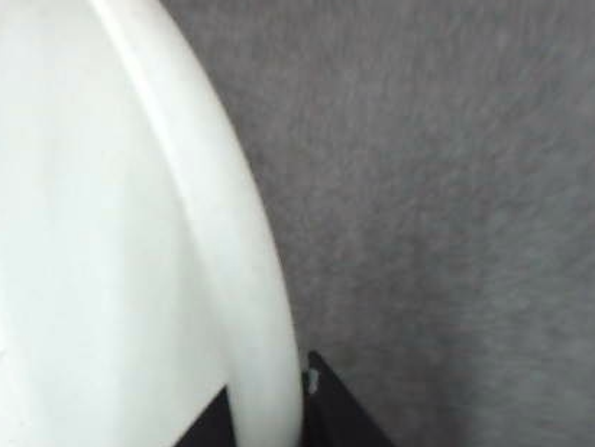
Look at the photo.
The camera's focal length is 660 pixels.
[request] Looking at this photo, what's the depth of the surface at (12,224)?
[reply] 21.0 cm
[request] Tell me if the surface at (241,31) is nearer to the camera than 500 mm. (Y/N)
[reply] Y
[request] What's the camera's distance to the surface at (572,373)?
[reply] 16.0 cm
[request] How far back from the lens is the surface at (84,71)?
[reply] 16.7 cm
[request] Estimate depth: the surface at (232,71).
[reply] 21.0 cm
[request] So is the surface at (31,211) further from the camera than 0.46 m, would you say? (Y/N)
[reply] N
